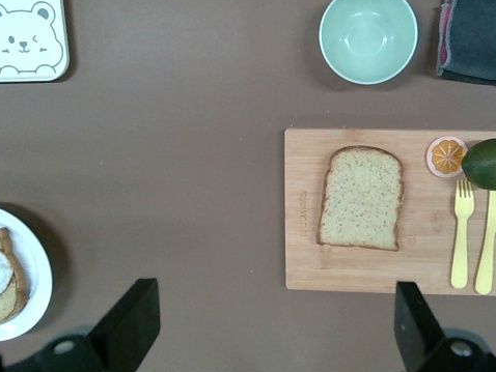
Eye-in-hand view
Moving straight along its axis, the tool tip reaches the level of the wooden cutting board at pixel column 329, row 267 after 40.5 centimeters.
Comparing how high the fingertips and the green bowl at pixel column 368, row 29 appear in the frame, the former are lower.
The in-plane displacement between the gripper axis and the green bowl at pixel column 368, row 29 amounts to 9.5 centimeters right and 16.8 centimeters up.
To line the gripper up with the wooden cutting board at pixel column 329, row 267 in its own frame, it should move 4.6 centimeters right and 16.8 centimeters down.
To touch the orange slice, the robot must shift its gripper 19.9 centimeters right, 0.3 centimeters up and 37.9 centimeters forward.
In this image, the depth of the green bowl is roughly 53.0 centimeters.
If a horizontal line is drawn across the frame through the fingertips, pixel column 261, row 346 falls below it.
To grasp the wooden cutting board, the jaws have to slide right.
